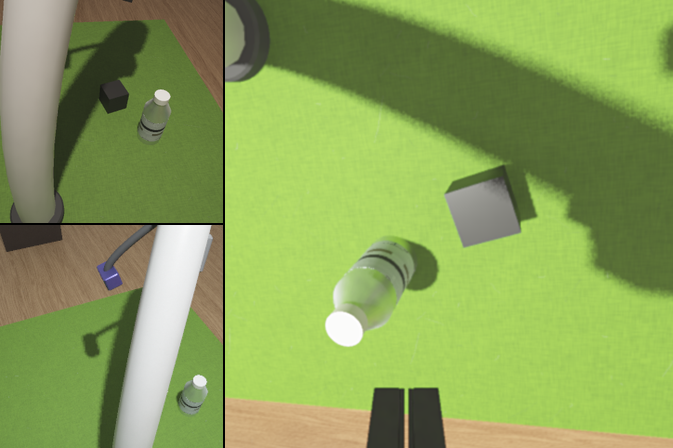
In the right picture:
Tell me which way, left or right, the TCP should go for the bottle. left
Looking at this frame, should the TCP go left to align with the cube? nope
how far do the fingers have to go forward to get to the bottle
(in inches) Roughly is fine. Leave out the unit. 7
